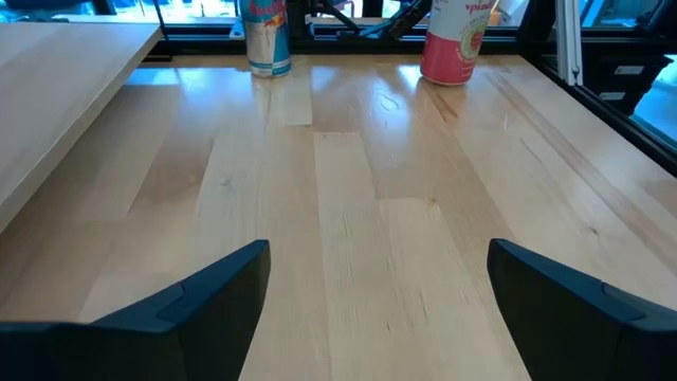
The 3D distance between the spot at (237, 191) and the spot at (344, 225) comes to 0.091 metres.
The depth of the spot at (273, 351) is 0.182 metres.
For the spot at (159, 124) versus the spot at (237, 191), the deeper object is the spot at (159, 124).
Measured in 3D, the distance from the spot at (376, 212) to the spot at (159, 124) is 0.236 metres.
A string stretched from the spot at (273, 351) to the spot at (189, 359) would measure 0.131 metres.
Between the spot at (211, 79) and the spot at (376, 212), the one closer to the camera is the spot at (376, 212).
